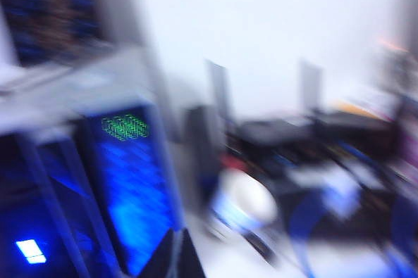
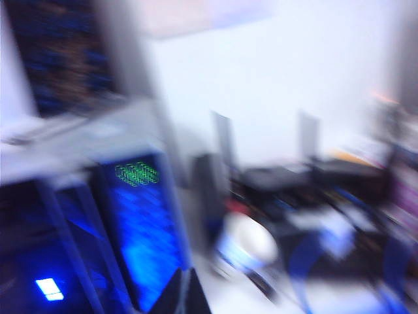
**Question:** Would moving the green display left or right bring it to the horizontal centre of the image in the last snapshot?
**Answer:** Right.

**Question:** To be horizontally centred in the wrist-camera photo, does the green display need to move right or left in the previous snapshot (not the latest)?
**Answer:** Right.

